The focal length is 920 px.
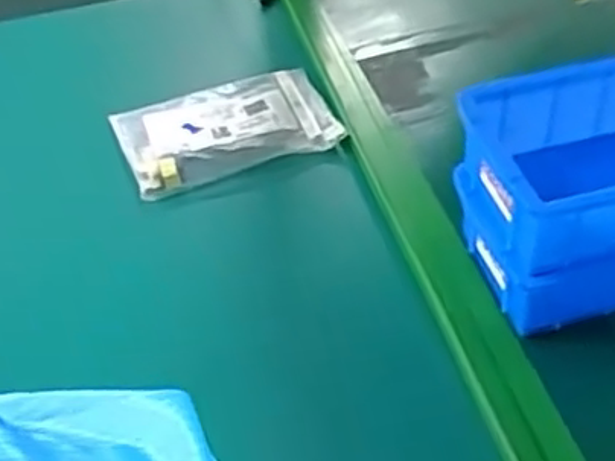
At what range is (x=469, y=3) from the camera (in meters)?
0.699

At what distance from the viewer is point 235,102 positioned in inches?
25.04

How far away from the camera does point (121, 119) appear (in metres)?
0.630

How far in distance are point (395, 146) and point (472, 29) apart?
126mm

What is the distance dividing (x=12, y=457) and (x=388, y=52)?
0.494m

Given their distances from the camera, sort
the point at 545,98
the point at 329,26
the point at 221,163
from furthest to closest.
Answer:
the point at 329,26 > the point at 221,163 > the point at 545,98

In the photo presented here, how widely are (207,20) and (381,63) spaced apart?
15.0cm

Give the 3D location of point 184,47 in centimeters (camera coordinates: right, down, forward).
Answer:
(-9.5, -14.2, 71.7)

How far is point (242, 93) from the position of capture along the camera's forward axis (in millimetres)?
645

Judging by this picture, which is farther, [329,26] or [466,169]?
[329,26]

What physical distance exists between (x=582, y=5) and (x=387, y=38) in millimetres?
148

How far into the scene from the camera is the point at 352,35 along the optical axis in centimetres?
68.4

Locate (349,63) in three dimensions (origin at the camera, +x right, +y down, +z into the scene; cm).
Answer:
(2.9, -11.8, 64.9)

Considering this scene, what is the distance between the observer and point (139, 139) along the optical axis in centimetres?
62.9

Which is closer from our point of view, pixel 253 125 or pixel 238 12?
pixel 253 125

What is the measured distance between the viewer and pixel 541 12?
69.4cm

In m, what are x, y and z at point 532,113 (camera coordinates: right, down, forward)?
(0.120, -0.062, 0.490)

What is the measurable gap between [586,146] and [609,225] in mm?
91

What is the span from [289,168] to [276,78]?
81mm

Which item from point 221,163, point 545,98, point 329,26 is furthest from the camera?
point 329,26

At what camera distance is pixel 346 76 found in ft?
2.111

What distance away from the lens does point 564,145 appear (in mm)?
516

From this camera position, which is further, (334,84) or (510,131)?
(334,84)
